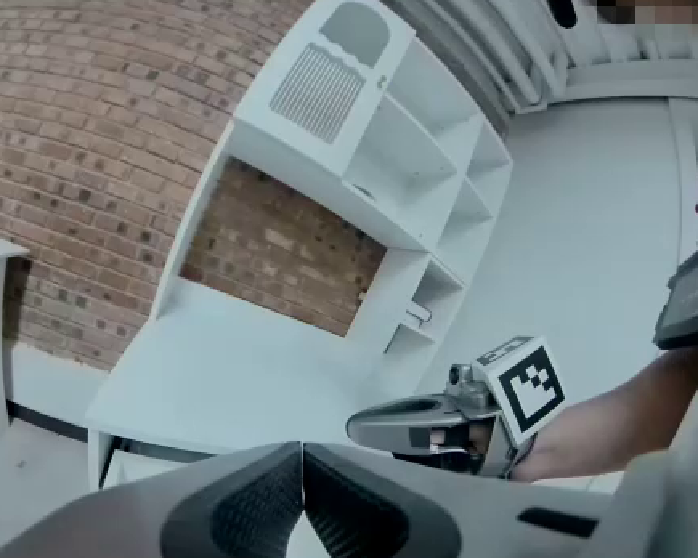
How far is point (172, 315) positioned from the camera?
54.7 cm

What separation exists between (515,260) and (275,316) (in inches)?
44.79

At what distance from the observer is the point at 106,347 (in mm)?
599

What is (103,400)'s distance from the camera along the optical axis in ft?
0.585

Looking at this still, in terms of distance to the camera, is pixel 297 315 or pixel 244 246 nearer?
pixel 244 246

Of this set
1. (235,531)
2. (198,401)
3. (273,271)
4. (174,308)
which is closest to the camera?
(235,531)

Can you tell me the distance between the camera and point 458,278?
3.144 feet

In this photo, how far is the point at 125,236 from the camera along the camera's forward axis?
61.3cm

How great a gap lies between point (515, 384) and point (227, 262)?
864 mm

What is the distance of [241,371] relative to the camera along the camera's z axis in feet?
1.483

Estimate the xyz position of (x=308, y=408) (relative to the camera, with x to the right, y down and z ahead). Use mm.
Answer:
(-75, 261, 443)

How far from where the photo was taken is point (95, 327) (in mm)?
573

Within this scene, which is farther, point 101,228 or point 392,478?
point 101,228

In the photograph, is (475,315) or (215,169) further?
(475,315)

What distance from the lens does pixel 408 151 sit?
0.900 meters

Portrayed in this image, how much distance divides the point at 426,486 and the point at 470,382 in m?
0.185

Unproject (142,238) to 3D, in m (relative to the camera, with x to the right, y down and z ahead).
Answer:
(-0.675, -0.169, 0.644)

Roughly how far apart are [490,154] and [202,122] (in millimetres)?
1190

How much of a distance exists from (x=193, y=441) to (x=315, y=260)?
815 millimetres

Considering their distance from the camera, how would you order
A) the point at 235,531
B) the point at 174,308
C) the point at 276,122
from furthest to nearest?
the point at 174,308, the point at 276,122, the point at 235,531

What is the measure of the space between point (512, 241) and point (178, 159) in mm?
1465

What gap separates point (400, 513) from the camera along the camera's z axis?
49 mm

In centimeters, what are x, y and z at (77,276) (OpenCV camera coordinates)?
(-90.3, -5.9, 52.9)
